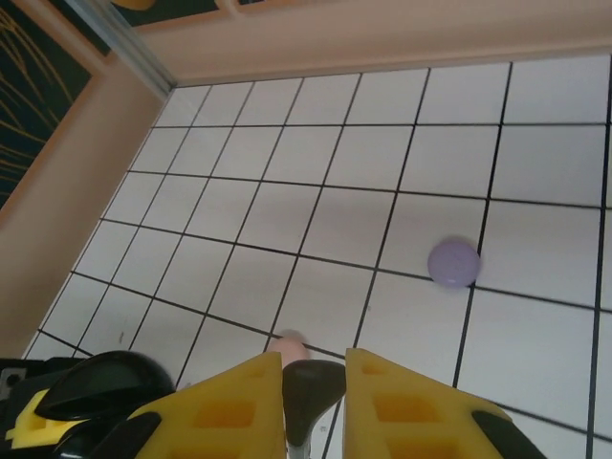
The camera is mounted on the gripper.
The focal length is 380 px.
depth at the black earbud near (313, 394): 92 mm.
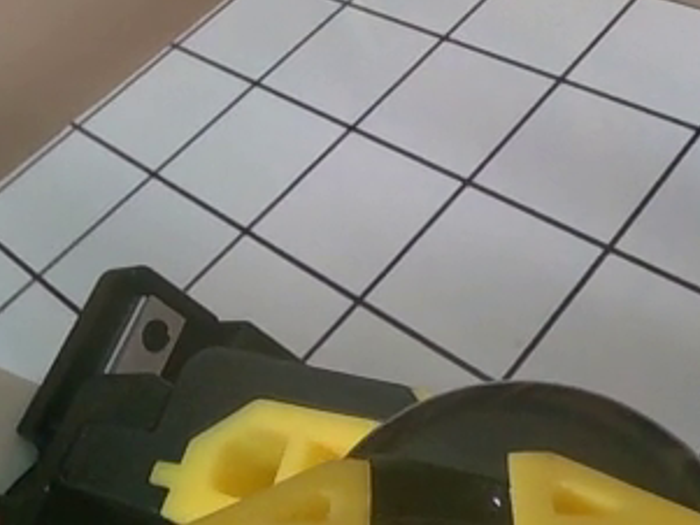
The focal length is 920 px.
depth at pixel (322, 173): 593 mm.
